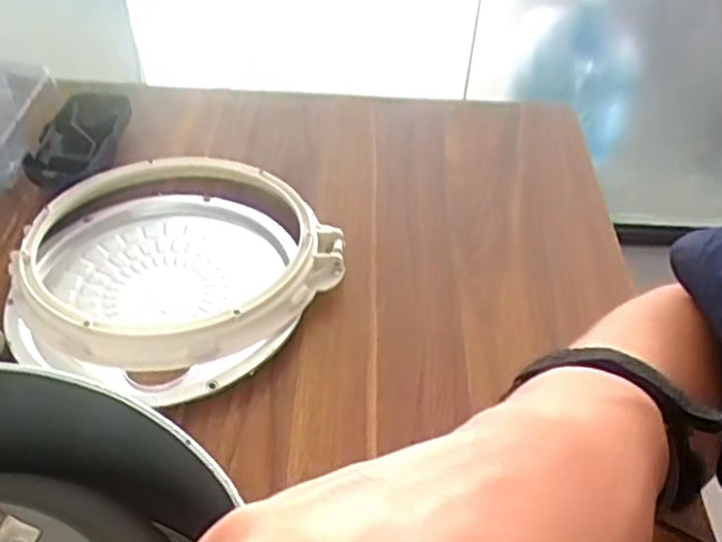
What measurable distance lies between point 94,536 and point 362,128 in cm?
50.0

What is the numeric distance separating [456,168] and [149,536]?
461 millimetres

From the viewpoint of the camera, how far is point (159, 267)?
1.679 feet

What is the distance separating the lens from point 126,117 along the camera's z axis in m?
0.613

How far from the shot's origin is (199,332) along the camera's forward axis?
16.78 inches

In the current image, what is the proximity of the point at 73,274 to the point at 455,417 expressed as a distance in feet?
0.903

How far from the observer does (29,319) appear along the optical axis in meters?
0.449

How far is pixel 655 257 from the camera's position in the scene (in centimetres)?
190.9

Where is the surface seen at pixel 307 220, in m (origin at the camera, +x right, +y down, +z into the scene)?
(-0.038, -0.036, 0.521)

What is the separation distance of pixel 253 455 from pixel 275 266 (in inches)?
6.05

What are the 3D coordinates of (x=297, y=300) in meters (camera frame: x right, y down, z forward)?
(-0.040, 0.019, 0.462)

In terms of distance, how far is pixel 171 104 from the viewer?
2.128 feet

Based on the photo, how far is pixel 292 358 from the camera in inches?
17.88

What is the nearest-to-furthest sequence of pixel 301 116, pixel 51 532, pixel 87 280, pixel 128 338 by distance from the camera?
pixel 51 532 → pixel 128 338 → pixel 87 280 → pixel 301 116

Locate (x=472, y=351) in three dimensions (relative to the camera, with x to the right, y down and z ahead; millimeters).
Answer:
(74, 53, 484)

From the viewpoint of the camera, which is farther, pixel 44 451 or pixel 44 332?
pixel 44 332

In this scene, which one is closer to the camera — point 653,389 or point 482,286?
point 653,389

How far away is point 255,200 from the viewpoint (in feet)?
1.790

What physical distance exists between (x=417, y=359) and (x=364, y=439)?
0.069m

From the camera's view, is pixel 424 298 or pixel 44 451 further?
pixel 424 298

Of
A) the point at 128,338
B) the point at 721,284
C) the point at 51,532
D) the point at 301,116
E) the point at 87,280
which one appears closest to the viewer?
the point at 51,532

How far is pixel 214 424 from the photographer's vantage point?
0.416 meters

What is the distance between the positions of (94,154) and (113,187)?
0.044 m
